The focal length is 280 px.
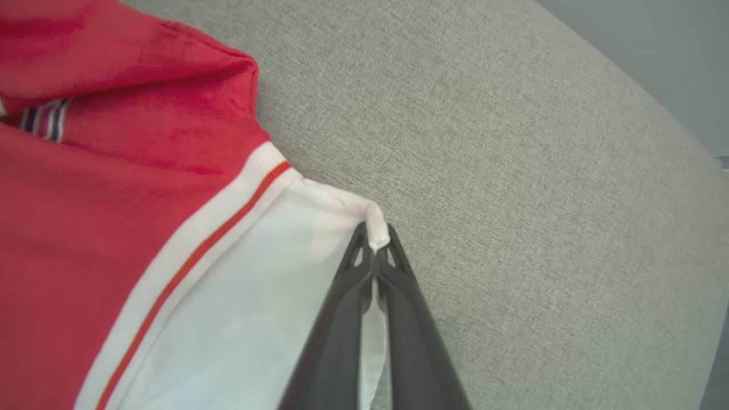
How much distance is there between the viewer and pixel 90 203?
11.1cm

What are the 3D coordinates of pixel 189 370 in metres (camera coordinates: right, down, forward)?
(-0.075, 0.072, 0.118)

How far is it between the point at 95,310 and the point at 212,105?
98 millimetres

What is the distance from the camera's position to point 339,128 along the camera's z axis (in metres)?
0.149

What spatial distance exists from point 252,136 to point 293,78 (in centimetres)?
4.3

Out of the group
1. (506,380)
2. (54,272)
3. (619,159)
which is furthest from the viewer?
(619,159)

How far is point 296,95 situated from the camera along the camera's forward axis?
145 millimetres

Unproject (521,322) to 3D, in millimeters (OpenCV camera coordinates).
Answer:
(95, 71, 165)

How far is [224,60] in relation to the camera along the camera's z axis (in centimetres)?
12.1

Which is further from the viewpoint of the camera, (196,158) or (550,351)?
(550,351)

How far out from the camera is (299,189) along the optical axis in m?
0.127

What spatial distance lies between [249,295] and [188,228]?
0.039m

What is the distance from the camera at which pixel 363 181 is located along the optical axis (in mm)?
149

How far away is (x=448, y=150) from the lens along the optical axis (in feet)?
0.534

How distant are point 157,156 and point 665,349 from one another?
0.349 metres

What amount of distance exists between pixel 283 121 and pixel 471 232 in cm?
12.0

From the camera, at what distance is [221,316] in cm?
12.3

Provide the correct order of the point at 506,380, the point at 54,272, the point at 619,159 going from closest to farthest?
the point at 54,272 < the point at 506,380 < the point at 619,159

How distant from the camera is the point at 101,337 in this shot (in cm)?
11.1

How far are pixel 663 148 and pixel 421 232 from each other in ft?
0.742

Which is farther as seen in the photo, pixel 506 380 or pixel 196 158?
pixel 506 380

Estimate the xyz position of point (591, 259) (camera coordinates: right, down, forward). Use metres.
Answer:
(0.151, 0.037, 0.181)

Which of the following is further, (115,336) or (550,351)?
(550,351)
